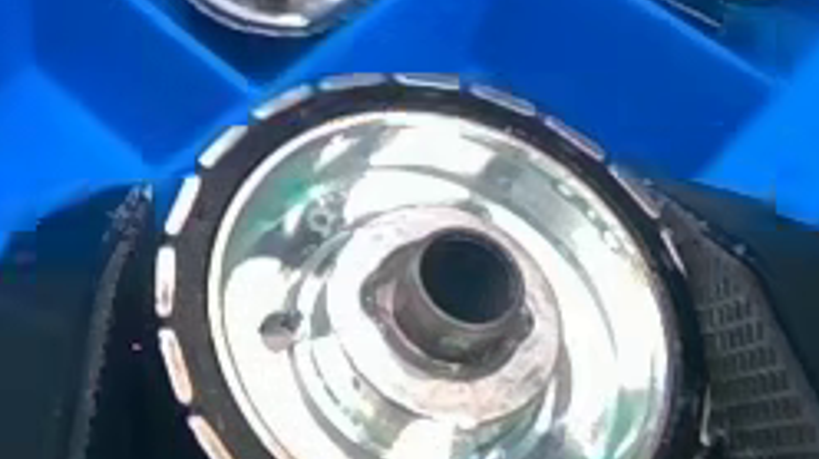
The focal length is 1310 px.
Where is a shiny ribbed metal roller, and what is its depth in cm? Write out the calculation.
Position in the image: (434, 404)
Edge pixels: (156, 381), (701, 381)
Size in pixels = 701 − 156 = 545 px
True size ≈ 3.3 cm
Depth = focal length × true size ÷ size in pixels = 1310 × 3.3 ÷ 545 = 7.9 cm
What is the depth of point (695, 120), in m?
0.189
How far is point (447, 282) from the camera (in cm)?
8.0
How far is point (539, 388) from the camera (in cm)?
7.8
